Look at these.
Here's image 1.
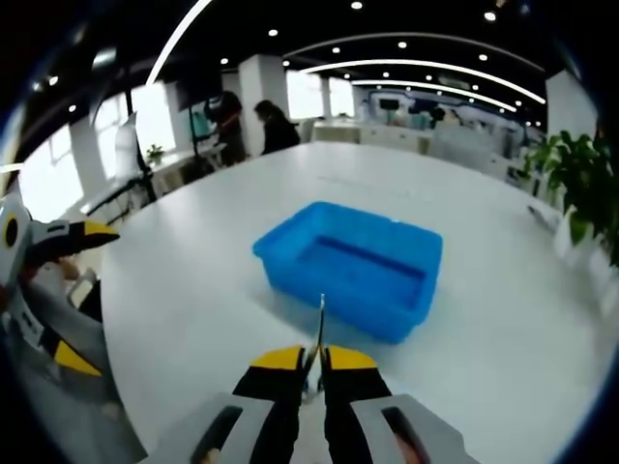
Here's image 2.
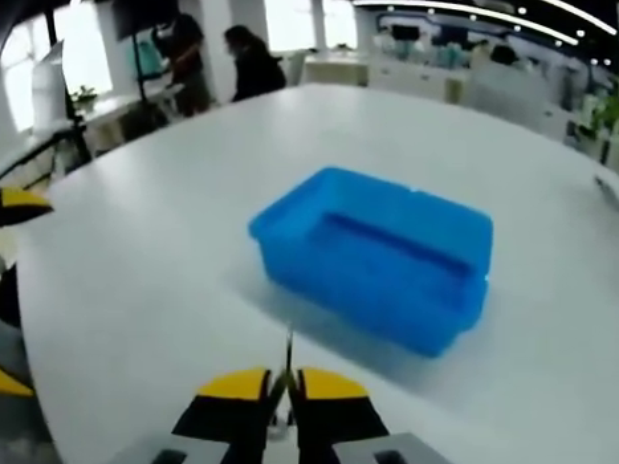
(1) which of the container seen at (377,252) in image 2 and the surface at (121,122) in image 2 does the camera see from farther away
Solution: surface at (121,122) in image 2
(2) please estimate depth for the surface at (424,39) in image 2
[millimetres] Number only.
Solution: 3950
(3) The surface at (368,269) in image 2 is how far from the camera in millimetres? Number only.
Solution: 237
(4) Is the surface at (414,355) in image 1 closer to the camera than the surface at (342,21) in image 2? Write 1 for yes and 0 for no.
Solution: 1
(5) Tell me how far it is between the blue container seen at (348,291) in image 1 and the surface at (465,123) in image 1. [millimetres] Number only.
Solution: 5593
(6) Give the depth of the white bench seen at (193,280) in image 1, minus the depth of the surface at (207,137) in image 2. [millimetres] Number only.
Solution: -322
